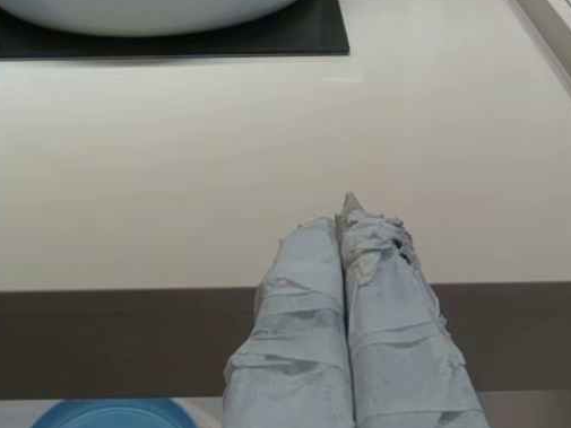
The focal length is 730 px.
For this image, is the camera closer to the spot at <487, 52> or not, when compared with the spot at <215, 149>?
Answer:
No.
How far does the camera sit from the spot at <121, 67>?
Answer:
About 562 mm.
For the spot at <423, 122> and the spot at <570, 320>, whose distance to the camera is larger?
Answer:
The spot at <423, 122>.
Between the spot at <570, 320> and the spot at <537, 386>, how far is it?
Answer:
About 55 mm.
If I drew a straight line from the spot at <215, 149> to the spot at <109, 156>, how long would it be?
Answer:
About 67 mm.
